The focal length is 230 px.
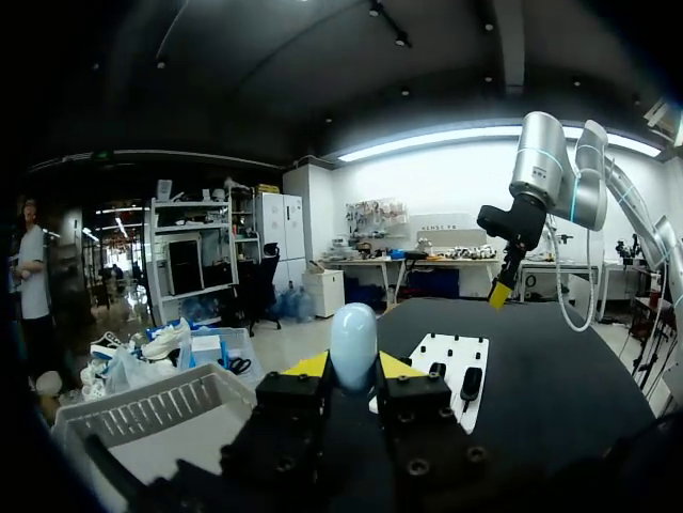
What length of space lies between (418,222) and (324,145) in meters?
2.189

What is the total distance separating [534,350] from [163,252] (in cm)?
349.7

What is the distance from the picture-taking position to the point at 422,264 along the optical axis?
296.2 cm

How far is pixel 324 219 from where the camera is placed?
3999mm

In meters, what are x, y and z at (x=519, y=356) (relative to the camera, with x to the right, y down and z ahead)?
(0.342, 0.185, 0.360)

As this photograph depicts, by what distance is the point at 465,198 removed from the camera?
2.861 m

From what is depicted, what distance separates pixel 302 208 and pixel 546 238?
12.426ft

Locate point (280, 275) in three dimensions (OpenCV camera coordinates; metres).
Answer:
(-1.196, 0.095, 3.354)

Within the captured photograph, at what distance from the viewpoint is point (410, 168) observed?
3294 mm

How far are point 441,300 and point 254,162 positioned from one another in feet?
12.480

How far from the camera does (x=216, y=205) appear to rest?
8.371 ft

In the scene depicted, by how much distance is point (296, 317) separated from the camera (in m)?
2.981

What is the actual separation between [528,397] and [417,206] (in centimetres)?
333.1

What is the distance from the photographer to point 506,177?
2.470 meters

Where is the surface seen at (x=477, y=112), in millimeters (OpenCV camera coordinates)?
(1654, -2151, 2215)

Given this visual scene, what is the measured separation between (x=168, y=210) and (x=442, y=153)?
400.6 centimetres

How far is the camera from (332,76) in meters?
2.269

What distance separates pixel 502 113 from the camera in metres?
2.022

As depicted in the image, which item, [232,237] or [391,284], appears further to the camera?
[391,284]
